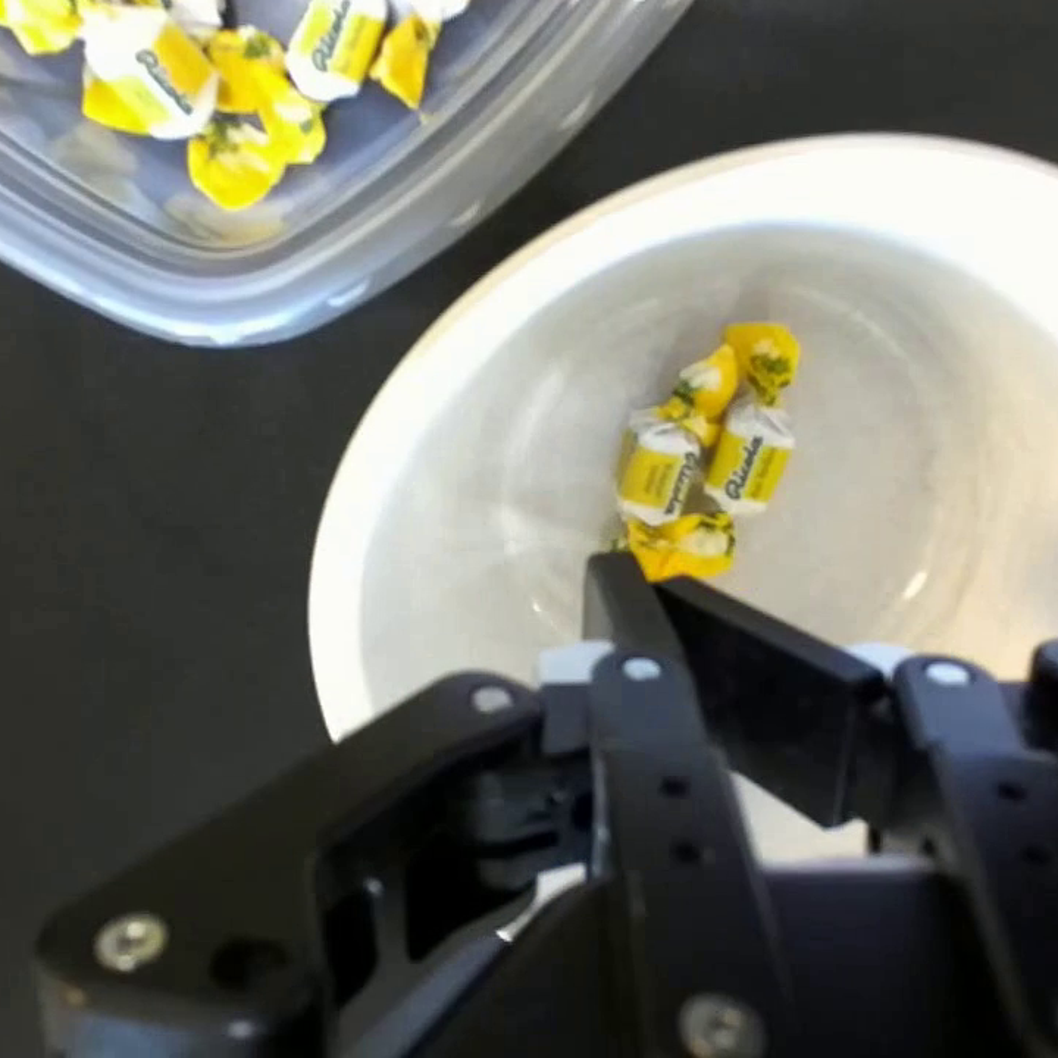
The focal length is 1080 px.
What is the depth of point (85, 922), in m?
0.087
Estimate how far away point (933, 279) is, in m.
0.201
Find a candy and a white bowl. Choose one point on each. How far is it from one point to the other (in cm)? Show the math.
Candy: at (754, 438), depth ≈ 22.1 cm
White bowl: at (1041, 490), depth ≈ 21.1 cm
Offset in the image plane ≈ 5.5 cm
Depth offset = 22.1 - 21.1 = 1.0 cm
Total distance = √(offset in the image plane² + depth offset²) = √(5.5² + 1.0²) = 5.6 cm
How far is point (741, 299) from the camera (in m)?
0.221
